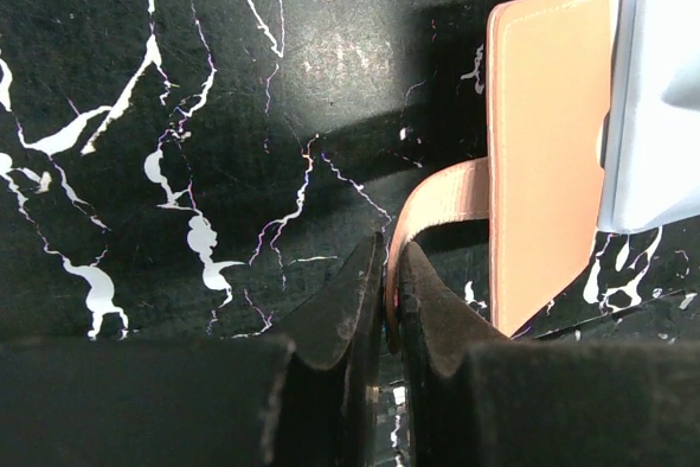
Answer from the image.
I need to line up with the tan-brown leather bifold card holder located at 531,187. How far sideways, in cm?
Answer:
From here, 4.1cm right.
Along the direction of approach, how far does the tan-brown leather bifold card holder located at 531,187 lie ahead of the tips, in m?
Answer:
Looks like 0.013m.
